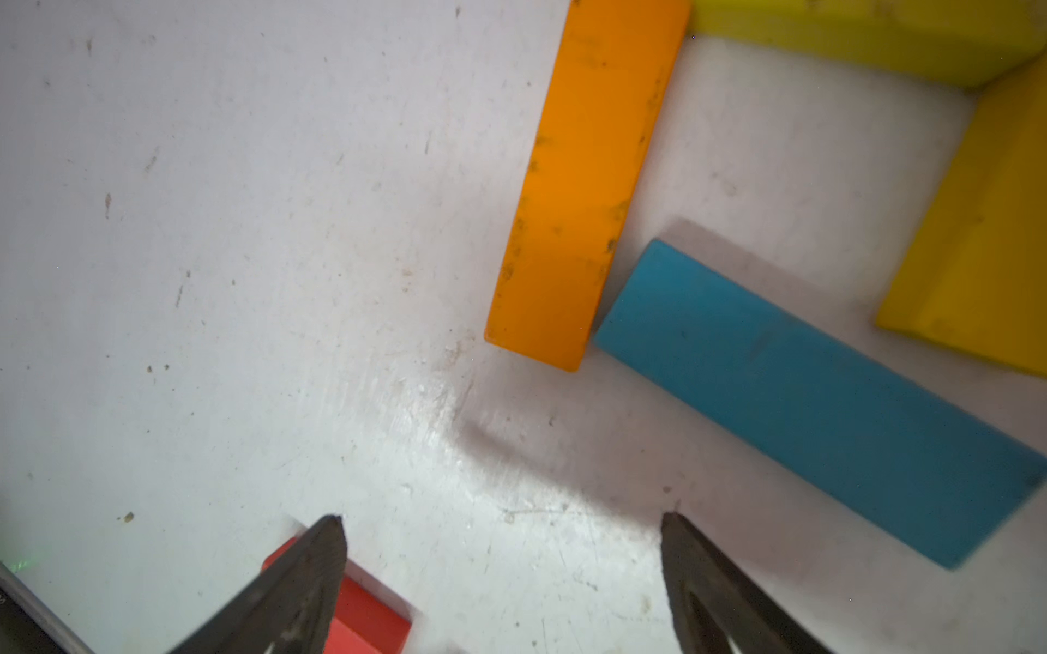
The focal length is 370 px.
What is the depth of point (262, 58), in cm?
13.4
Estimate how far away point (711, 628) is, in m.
0.083
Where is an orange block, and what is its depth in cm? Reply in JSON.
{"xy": [623, 37], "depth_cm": 8.9}
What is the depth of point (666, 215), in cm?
10.4
